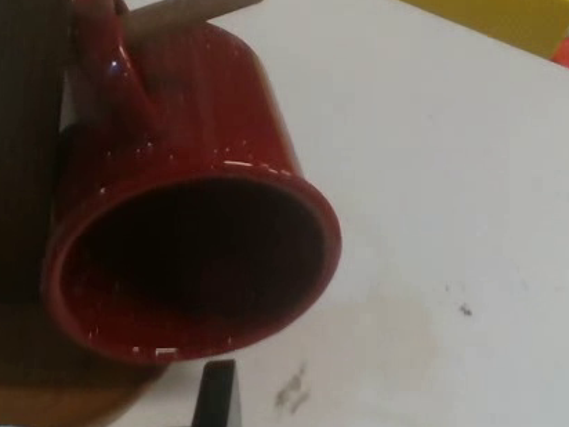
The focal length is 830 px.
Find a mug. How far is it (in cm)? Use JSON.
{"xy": [194, 242], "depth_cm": 33.3}
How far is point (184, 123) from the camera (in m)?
0.26
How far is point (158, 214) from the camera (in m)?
0.34
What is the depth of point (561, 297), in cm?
43.2
